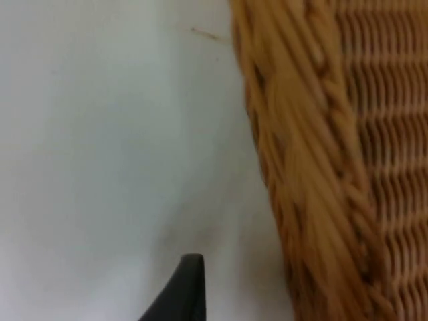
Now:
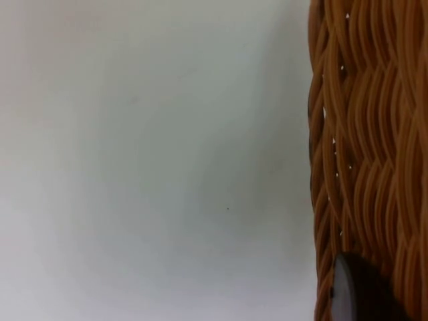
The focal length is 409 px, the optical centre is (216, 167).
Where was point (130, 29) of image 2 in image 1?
out of view
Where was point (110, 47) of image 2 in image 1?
out of view
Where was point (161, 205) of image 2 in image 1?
out of view
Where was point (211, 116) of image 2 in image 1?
out of view
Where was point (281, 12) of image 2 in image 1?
out of view
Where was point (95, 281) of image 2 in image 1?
out of view
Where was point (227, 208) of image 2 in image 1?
out of view
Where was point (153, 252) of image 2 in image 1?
out of view
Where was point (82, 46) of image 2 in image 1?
out of view
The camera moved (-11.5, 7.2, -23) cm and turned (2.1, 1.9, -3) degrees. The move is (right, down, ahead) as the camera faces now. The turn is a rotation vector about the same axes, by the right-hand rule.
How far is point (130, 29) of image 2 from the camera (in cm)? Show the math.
In image 1: out of view, so can't triangulate
Depth ≈ 29.7 cm
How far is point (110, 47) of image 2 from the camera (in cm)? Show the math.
In image 1: out of view, so can't triangulate
Depth ≈ 28.9 cm
